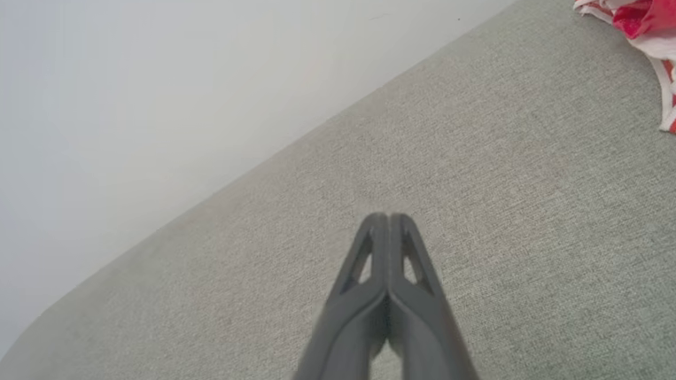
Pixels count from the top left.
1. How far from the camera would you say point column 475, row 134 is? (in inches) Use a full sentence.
Along the camera's viewing axis, point column 475, row 134 is 10.2 inches out.
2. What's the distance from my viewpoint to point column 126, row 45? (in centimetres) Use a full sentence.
In this image, the depth of point column 126, row 45 is roughly 54.6 centimetres.
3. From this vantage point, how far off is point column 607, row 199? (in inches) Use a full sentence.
The estimated depth of point column 607, row 199 from the camera is 7.0 inches.
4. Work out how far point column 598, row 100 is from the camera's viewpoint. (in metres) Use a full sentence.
The distance between the lens and point column 598, row 100 is 0.215 metres.
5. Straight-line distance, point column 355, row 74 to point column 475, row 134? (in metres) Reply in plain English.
Straight-line distance, point column 355, row 74 to point column 475, row 134: 0.345 metres.
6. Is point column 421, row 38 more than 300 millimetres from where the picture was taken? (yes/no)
Yes.
